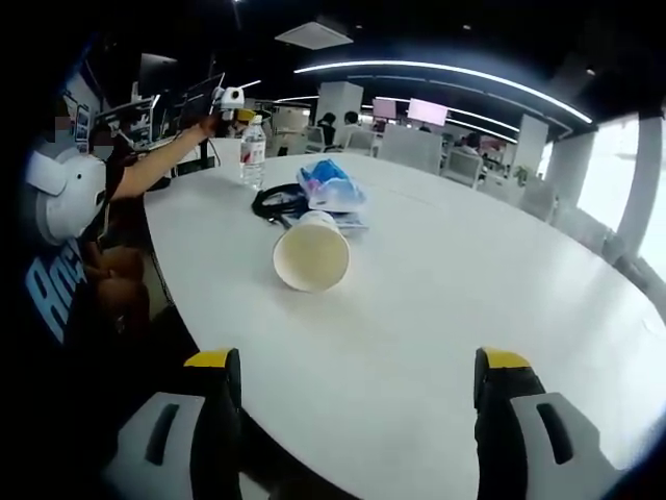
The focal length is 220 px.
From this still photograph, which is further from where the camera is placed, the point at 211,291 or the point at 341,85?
the point at 341,85

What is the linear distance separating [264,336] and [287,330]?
0.072ft

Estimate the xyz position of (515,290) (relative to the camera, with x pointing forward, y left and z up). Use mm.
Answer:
(281, -262, -55)

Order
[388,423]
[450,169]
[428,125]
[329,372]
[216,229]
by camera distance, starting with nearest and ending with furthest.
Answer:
[388,423]
[329,372]
[216,229]
[450,169]
[428,125]

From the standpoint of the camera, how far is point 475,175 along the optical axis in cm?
221.6

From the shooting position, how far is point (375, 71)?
3693 mm

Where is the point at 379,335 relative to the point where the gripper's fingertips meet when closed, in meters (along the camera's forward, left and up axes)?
(0.067, -0.013, -0.019)

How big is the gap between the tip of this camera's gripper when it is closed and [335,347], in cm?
6.2

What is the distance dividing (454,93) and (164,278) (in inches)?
224.26

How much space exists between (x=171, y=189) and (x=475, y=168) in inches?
108.76

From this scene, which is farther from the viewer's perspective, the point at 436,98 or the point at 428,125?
the point at 436,98

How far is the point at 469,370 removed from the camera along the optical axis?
165mm

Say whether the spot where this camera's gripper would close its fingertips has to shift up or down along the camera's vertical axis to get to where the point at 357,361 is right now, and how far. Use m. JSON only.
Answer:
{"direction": "down", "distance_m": 0.033}

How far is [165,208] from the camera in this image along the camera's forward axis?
0.356 metres

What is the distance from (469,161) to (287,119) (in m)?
4.208

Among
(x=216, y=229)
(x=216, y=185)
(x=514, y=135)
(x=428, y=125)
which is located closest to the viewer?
(x=216, y=229)

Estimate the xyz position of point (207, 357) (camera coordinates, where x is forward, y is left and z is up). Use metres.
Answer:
(0.079, 0.068, -0.048)

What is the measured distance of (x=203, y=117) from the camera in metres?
0.380

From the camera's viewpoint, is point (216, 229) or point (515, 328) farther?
point (216, 229)

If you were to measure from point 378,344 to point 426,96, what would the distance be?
561.7 centimetres

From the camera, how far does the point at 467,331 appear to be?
8.15 inches

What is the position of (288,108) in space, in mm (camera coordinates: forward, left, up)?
(4244, 1521, 3498)

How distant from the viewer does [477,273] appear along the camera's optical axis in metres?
0.307

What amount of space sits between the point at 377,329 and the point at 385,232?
0.210 metres

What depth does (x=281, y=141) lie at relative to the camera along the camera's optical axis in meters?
4.374

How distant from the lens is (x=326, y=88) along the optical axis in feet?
13.909

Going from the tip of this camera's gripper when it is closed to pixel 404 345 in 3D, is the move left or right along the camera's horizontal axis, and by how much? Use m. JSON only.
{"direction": "right", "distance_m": 0.036}
